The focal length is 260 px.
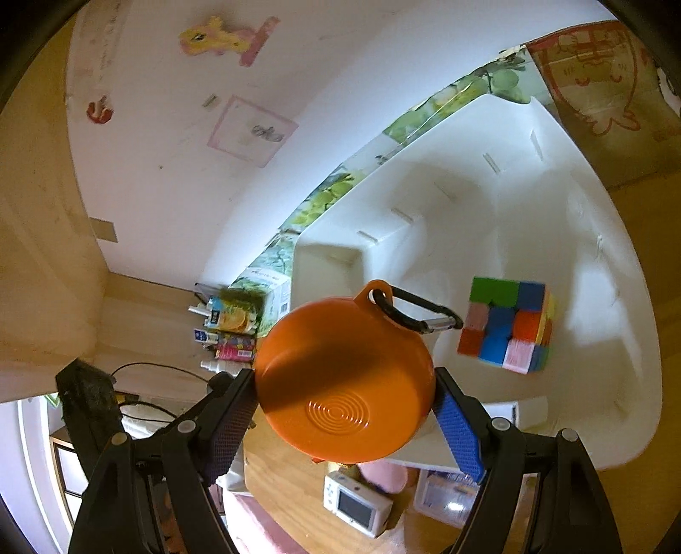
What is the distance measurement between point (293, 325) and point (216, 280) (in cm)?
54.4

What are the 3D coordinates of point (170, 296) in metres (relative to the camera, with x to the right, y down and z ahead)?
(-0.467, -0.013, 0.594)

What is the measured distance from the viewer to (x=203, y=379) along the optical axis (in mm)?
591

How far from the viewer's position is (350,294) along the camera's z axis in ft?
1.103

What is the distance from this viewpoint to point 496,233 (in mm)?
180

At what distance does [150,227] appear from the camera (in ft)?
1.159

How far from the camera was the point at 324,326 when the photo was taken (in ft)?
0.300

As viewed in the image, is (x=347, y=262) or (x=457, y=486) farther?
(x=347, y=262)

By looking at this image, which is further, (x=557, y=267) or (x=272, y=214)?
(x=272, y=214)

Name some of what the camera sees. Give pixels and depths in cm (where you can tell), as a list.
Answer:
- white bin [629,340]
- black carabiner [419,313]
- puzzle cube [506,323]: 12.7 cm
- orange disc-shaped case [344,379]: 8.9 cm

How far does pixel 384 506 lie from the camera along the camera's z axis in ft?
0.638

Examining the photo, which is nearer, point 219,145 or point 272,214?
point 219,145

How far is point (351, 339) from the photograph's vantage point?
0.288 ft

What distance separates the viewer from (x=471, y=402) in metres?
0.084

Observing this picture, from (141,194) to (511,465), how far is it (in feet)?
1.509

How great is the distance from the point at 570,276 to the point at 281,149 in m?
0.289

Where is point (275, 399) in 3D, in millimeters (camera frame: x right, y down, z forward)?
(-28, 39, 97)

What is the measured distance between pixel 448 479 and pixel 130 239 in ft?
1.963
